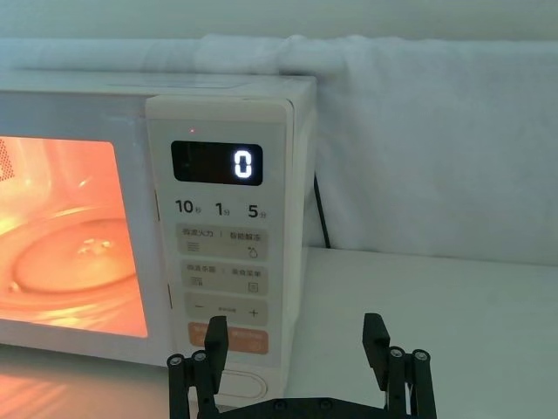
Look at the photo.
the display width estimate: 0.023 metres
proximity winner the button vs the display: the display
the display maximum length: 0.052 metres
